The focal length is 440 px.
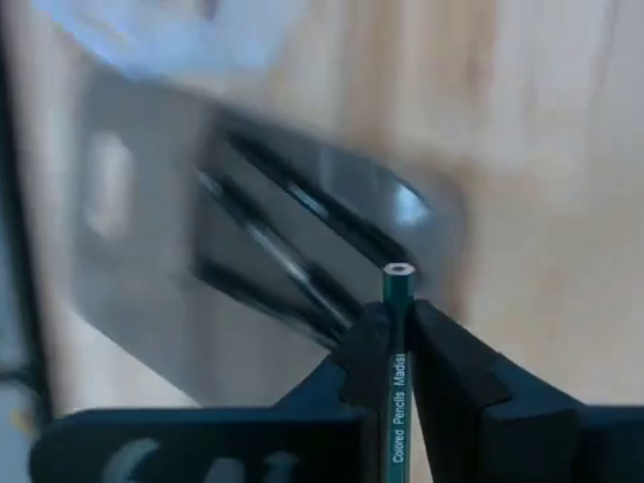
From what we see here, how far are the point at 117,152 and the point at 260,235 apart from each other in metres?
0.142

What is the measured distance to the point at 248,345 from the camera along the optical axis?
0.989 ft

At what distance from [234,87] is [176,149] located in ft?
0.212

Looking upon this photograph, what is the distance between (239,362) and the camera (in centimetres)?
30.9

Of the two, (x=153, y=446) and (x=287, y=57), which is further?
(x=287, y=57)

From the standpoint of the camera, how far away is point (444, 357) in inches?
2.86

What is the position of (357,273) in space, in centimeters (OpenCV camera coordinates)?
(2.1, 1.8, 24.7)

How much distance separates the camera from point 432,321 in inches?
3.55

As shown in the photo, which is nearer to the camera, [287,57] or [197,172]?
[287,57]

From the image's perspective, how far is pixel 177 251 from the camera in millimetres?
322

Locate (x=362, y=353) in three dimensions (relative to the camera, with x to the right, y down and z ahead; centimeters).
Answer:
(0.7, 1.9, 7.5)

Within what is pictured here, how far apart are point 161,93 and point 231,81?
0.203ft

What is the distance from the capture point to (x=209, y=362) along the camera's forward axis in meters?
0.326

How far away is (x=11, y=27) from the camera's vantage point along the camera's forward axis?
37.6cm

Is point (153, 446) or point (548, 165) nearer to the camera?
point (153, 446)

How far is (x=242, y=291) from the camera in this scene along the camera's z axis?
29.5cm

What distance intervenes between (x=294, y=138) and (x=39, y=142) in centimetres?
26.1

